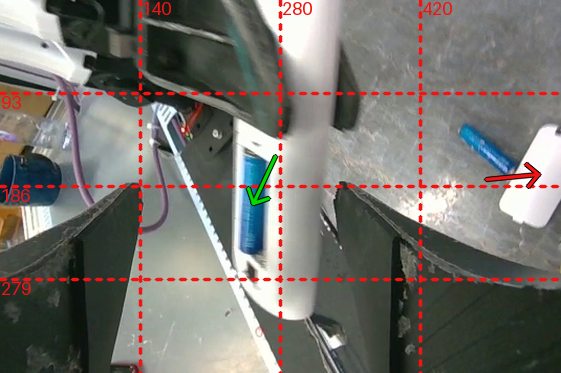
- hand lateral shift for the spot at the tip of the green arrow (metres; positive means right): 0.006
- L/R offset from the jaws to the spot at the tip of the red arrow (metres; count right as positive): 0.185
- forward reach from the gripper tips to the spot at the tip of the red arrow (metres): 0.059
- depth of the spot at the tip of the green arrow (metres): 0.157
